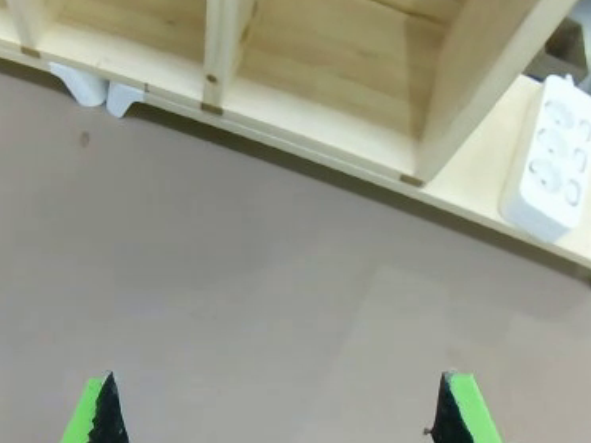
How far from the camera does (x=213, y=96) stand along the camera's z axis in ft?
1.60

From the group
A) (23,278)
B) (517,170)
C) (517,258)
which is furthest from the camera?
(517,258)

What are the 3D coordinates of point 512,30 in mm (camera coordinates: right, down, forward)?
(138, -121, 335)

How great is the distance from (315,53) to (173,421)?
35.9cm

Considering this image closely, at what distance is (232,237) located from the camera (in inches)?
20.67

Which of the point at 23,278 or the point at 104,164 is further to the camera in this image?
the point at 104,164

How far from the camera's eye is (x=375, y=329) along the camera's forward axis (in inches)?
20.25

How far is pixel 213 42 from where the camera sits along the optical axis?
0.42 m

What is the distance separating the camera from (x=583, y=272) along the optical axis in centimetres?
58.1

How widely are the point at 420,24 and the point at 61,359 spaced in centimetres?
47.6

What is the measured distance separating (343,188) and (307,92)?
104mm

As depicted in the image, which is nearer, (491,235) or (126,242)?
(126,242)

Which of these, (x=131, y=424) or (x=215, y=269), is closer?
(x=131, y=424)

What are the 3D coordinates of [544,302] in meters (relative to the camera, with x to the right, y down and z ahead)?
(0.258, 0.083, 0.557)

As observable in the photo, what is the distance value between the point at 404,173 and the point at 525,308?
0.636ft

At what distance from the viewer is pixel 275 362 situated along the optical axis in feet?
1.60

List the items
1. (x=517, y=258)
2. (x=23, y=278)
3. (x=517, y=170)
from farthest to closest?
(x=517, y=258), (x=517, y=170), (x=23, y=278)

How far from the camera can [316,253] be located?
1.749 feet

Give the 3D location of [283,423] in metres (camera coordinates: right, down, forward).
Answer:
(-0.009, 0.170, 0.468)

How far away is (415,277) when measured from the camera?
0.54 m

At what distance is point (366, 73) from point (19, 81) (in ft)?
1.18

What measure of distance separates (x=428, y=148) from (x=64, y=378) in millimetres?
366

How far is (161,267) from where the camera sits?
50.1cm
